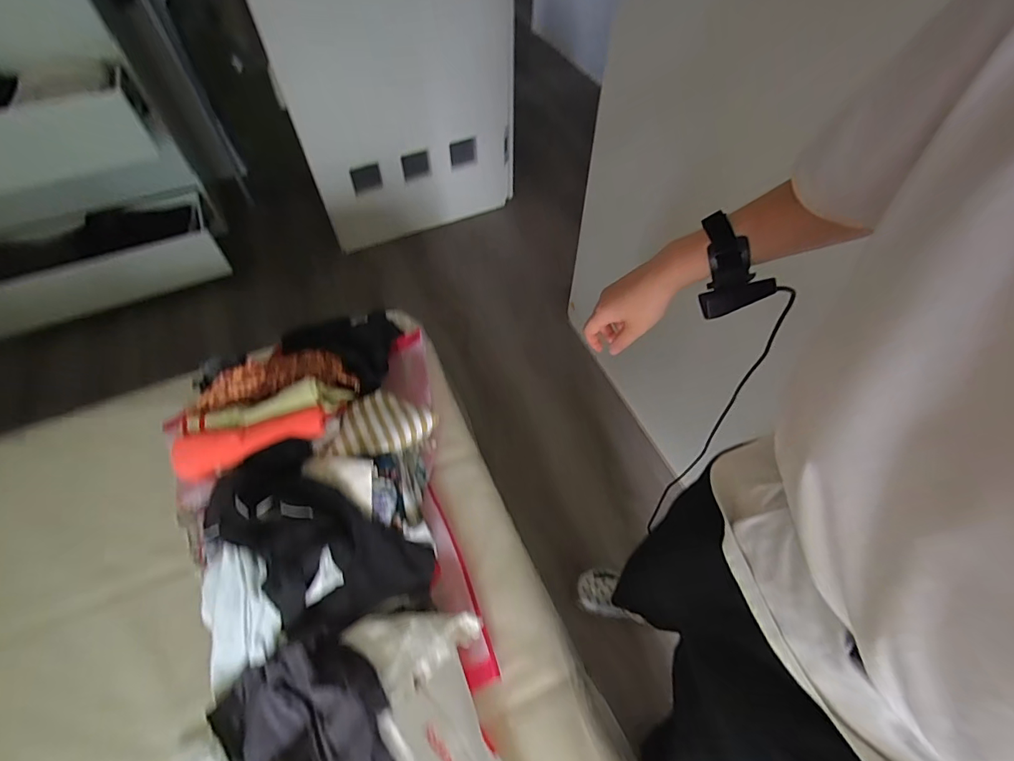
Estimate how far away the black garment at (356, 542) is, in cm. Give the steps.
Endpoints: (288, 440), (423, 605)
True size ≈ 33.7 cm
Size in pixels = sqrt((423 - 288)^2 + (605 - 440)^2) = 213 px
Focal length ≈ 460 px
Distance from the camera = focal length * true size / size in pixels = 460 * 33.7 / 213 = 72.8 cm
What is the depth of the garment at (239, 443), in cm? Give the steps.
Endpoints: (170, 462), (325, 430)
True size ≈ 26.5 cm
Size in pixels = sqrt((325 - 170)^2 + (462 - 430)^2) = 158 px
Distance from the camera = focal length * true size / size in pixels = 460 * 26.5 / 158 = 77.2 cm
